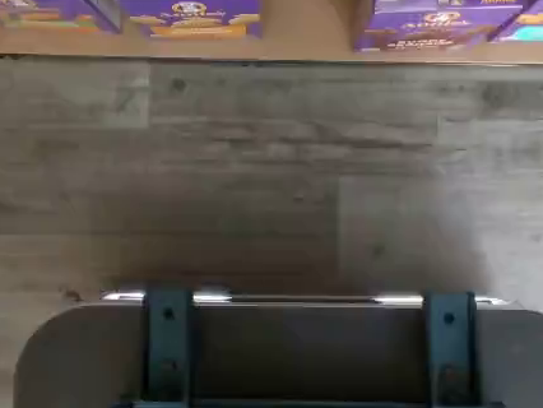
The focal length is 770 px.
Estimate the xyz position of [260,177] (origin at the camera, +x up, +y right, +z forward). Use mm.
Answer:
(34, -14, 997)

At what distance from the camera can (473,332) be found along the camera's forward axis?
661 millimetres

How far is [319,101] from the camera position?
993mm

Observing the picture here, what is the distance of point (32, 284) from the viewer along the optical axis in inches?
39.49

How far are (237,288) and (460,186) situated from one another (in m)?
0.316

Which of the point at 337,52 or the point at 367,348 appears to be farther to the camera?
the point at 337,52

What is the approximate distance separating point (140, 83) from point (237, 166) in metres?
0.166

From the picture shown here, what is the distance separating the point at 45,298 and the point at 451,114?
57.9 cm

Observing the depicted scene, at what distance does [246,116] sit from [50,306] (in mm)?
357

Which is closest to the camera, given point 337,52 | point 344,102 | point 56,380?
point 56,380

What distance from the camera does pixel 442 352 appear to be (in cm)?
65.7

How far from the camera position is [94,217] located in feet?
3.281

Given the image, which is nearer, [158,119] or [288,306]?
[288,306]

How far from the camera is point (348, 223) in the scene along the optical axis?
99.7 centimetres

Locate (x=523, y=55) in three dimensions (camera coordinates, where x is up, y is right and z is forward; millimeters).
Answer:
(179, 303, 935)

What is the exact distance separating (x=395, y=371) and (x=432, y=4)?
33.6cm

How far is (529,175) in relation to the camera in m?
0.993

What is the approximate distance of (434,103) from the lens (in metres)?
0.992

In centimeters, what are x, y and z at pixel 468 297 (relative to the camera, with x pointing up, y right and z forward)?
(-8.1, 17.1, 67.6)

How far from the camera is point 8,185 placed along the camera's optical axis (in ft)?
3.280

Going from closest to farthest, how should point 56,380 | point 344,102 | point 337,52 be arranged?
1. point 56,380
2. point 337,52
3. point 344,102

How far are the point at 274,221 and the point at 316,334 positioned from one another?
340 millimetres

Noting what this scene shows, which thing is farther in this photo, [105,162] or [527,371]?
[105,162]
